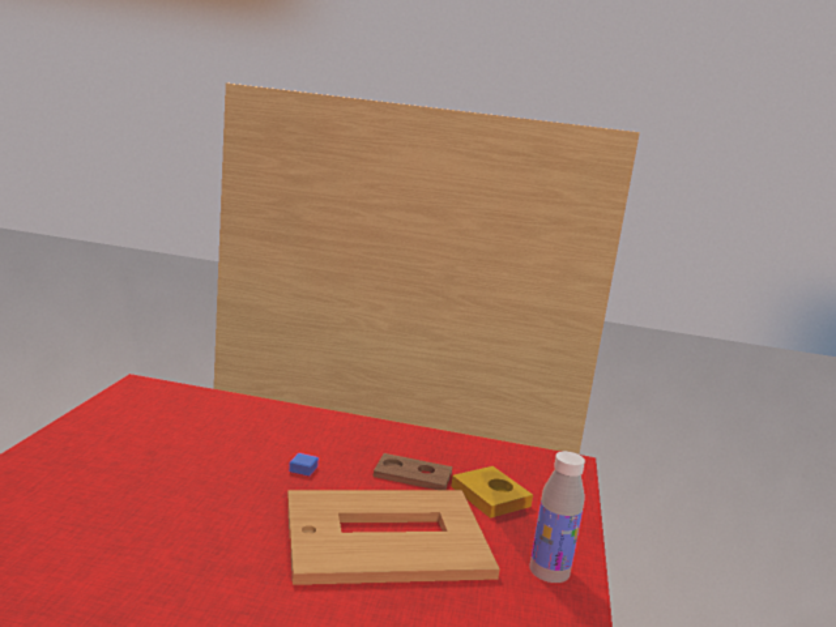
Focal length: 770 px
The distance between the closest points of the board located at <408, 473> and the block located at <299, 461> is 7.4 centimetres.
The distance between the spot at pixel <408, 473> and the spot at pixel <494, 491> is 11.6 centimetres.
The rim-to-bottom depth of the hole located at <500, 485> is 1.2 centimetres.
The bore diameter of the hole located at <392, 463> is 2.7 centimetres.
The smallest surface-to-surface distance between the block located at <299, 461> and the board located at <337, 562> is 5.6 centimetres.
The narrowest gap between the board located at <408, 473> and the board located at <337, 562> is 1.9 centimetres.
